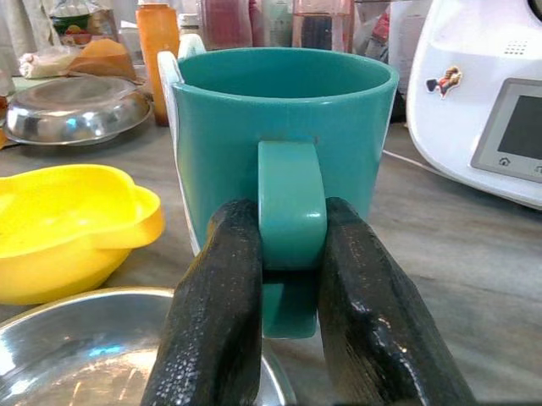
1. Between the teal mug @ (284, 161) and the spot at pixel (15, 383), how far is it?
Roughly 6.6 inches
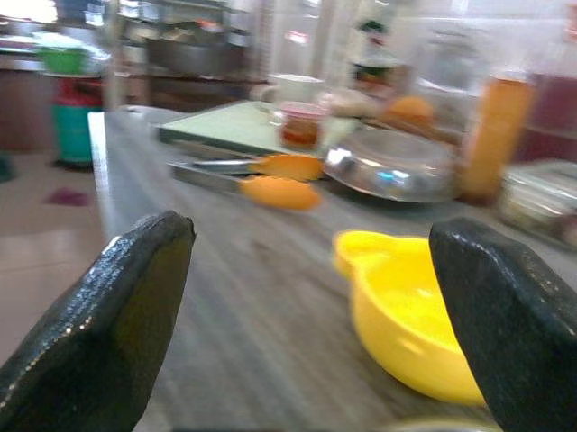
2. Between the yellow bowl @ (410, 328) and the spot at pixel (178, 366), how far is it?
Roughly 5.0 inches
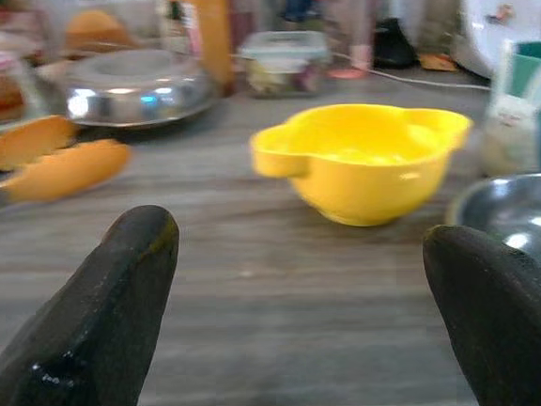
3. Between the spot at pixel (460, 249) and the spot at pixel (44, 43), how far is it?
Roughly 33.7 inches
